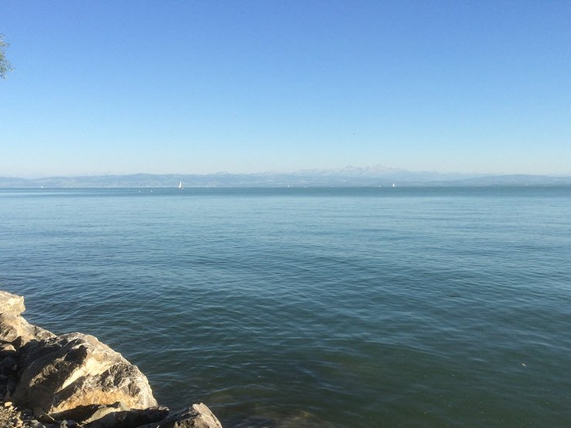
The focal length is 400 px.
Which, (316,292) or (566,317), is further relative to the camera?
(316,292)

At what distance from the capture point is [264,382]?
1315 cm

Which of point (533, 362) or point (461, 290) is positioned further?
point (461, 290)

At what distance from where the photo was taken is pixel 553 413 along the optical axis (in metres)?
11.7

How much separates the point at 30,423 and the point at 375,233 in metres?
43.1

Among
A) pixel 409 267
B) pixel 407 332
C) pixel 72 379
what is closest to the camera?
pixel 72 379

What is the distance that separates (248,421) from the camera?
11.1m

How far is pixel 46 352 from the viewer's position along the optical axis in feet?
36.4

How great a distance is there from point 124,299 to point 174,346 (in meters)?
7.67

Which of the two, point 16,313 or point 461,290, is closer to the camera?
point 16,313

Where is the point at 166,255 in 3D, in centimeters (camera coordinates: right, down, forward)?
(-1045, 367, 3469)

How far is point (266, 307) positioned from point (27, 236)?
135ft

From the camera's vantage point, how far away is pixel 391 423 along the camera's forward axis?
36.9 ft

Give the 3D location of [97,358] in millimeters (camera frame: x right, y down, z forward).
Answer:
(-5040, 3882, 10566)

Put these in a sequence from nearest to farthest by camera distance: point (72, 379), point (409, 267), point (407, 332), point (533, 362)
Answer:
point (72, 379) → point (533, 362) → point (407, 332) → point (409, 267)

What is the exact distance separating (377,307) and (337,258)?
41.6ft

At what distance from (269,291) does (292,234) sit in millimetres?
25445

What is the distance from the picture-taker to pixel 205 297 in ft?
73.1

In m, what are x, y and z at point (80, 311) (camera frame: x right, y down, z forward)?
(-10.45, 4.98, 20.09)

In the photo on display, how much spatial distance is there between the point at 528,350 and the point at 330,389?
26.8 ft

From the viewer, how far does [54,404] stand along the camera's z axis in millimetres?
9544

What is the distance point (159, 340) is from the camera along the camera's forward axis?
53.9 feet

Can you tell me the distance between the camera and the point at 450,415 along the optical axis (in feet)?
37.9
